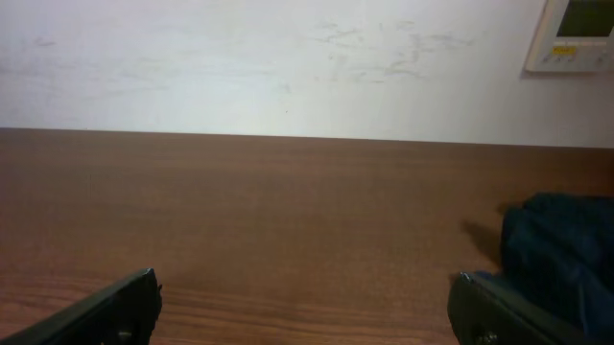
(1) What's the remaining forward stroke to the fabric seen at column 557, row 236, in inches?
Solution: Roughly 6.9 inches.
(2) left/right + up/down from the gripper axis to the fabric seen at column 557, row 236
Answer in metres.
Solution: Right: 0.245 metres; down: 0.111 metres.
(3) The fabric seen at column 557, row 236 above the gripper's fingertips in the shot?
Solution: Yes.
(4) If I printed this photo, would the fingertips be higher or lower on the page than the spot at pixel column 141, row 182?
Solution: Lower.
